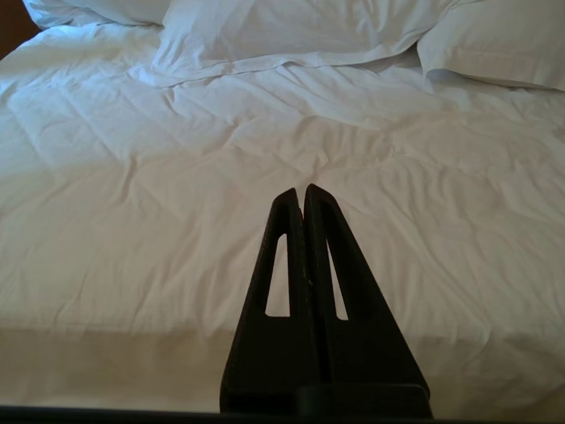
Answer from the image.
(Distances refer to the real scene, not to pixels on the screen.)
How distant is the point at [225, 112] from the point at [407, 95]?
Approx. 39 centimeters.
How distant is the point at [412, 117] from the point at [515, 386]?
Approx. 49 centimeters.
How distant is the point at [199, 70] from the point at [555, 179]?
Approx. 74 centimeters.
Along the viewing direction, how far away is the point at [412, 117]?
Approx. 75 centimeters.
